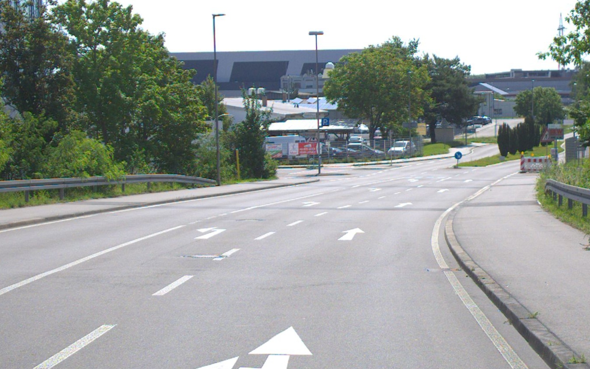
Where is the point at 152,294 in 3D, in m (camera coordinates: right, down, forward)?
(-1.56, 1.20, 16.46)

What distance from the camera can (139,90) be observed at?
62.2 meters

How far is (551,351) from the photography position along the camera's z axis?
1158 centimetres

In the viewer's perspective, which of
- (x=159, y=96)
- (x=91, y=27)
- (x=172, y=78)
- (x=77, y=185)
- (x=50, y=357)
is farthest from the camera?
(x=172, y=78)

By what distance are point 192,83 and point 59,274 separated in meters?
50.9

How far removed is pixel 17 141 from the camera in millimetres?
43421

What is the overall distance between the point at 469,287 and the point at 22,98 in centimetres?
3935

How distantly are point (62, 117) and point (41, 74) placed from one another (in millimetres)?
3151

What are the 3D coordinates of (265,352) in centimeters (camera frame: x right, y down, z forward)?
(-23, 130, 1173)

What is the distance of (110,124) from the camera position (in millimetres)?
63879

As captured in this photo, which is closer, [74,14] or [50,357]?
[50,357]

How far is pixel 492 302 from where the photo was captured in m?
15.6

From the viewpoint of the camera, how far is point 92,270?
19.8m

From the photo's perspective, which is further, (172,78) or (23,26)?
(172,78)

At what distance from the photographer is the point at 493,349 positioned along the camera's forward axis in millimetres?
11838

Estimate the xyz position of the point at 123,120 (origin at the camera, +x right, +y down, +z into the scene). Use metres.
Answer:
(-7.48, -2.78, 65.74)

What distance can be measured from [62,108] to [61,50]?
2.42 metres

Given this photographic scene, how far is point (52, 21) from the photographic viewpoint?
55.8 metres

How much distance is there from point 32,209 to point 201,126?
1240 inches

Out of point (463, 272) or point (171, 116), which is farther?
point (171, 116)

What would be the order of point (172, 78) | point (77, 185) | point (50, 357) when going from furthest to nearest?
point (172, 78) → point (77, 185) → point (50, 357)

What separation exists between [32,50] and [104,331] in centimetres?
4322

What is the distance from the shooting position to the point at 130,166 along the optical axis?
5446 centimetres
